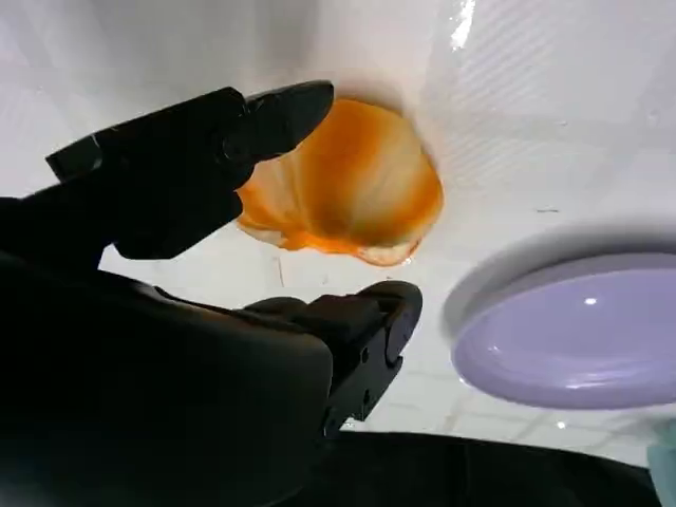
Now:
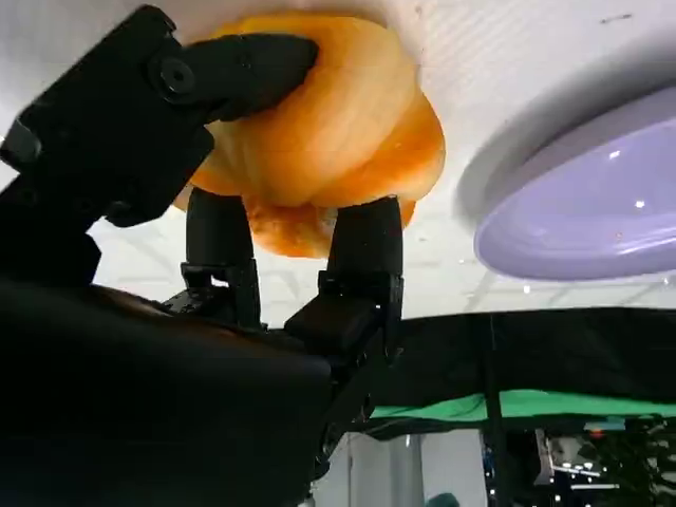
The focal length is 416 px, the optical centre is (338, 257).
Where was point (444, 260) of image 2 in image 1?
[427, 371]
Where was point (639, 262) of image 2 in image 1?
[585, 397]
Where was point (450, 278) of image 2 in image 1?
[431, 391]
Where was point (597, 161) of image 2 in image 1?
[542, 303]
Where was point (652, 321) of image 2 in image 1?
[627, 492]
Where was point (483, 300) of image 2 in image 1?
[458, 422]
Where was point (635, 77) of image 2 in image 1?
[560, 250]
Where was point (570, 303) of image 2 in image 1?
[538, 442]
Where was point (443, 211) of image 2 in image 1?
[430, 325]
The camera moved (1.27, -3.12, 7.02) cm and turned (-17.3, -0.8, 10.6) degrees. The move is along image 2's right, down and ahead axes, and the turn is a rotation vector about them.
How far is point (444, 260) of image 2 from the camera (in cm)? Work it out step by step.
Same point in image 1: (427, 371)
Lens distortion: small
With the camera's turn undone = (427, 371) rotated by (17.3, 0.8, -10.6) degrees = (438, 225)
Parallax in y = 225 - 260 = -35 px
Pixels from centre = 225 - 257 = -32 px
Depth = (focal length · move down - pixels from centre · move ahead) / parallax = (416 · (-3.12) - (-32) · 7.02) / (-35) = (-1297.92 - (-224.64)) / (-35) = -1073.28 / (-35) = 30.7 cm
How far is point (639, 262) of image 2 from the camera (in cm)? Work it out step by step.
Same point in image 1: (585, 397)
Lens distortion: small
With the camera's turn undone = (585, 397) rotated by (17.3, 0.8, -10.6) degrees = (593, 222)
Parallax in x = 593 - 639 = -46 px
Pixels from centre = 593 - 338 = 255 px
Depth = (focal length · move right - pixels from centre · move ahead) / parallax = (416 · 1.27 - 255 · 7.02) / (-46) = (528.32 - 1790.1) / (-46) = -1261.78 / (-46) = 27.4 cm
